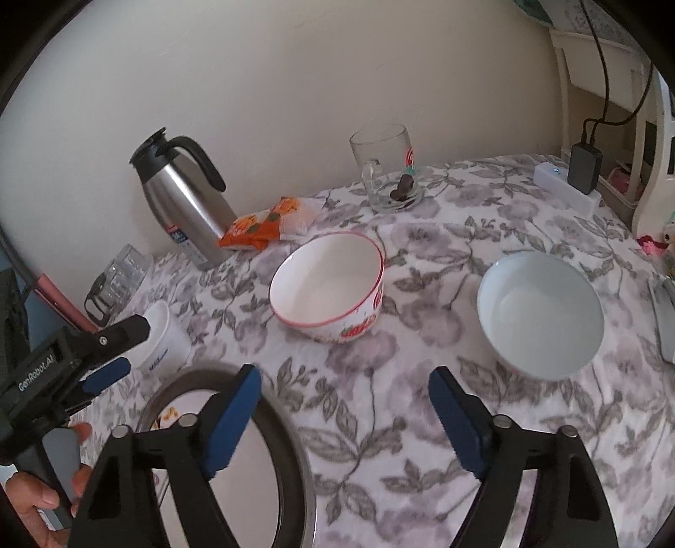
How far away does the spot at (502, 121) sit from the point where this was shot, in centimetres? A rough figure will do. About 34 centimetres.
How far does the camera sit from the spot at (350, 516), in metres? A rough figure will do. About 0.15 metres.
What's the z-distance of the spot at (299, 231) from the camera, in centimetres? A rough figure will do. About 37 centimetres.
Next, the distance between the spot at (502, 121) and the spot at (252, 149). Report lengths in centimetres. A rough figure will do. About 49 centimetres.
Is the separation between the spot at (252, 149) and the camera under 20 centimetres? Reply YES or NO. NO.
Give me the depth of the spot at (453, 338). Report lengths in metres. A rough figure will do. About 0.22 metres.
